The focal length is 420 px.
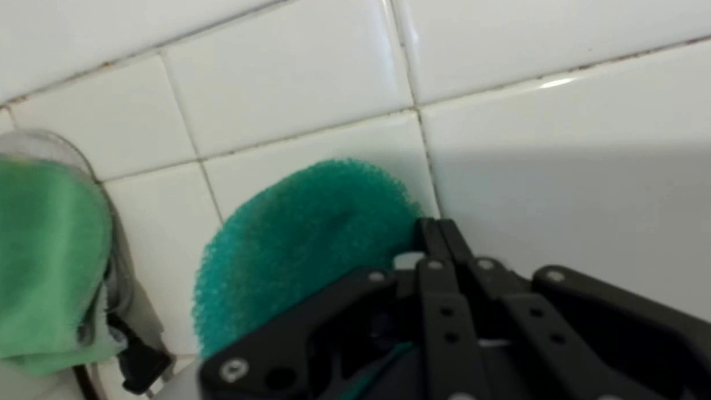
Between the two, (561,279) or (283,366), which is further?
(561,279)

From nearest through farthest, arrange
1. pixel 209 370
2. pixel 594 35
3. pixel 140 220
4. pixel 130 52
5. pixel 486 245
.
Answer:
pixel 209 370 < pixel 594 35 < pixel 486 245 < pixel 130 52 < pixel 140 220

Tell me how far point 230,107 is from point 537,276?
151mm

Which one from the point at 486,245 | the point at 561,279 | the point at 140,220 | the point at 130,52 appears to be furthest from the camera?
the point at 140,220

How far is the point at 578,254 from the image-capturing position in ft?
0.560

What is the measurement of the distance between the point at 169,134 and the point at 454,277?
16.2 cm

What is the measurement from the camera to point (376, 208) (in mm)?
160

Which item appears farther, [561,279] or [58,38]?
[58,38]

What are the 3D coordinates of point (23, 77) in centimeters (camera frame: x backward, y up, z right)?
(-22.9, 6.6, -17.8)

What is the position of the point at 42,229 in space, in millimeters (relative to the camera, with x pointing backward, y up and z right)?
(-222, -15, -163)

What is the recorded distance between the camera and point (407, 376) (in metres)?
0.086

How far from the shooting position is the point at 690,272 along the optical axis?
160 mm

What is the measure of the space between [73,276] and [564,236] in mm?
231

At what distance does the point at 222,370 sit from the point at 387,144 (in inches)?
4.69

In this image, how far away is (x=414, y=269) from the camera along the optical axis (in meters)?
0.135

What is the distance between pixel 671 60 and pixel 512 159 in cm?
6.1

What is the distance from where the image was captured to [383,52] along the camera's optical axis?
171 millimetres

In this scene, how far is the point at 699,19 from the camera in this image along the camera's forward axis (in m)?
0.138

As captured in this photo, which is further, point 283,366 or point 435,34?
point 435,34

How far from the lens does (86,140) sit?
0.228 metres

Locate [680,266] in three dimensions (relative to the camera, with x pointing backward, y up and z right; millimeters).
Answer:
(-161, -26, 126)

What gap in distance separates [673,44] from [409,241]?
0.113 metres

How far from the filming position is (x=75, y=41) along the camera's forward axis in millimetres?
214
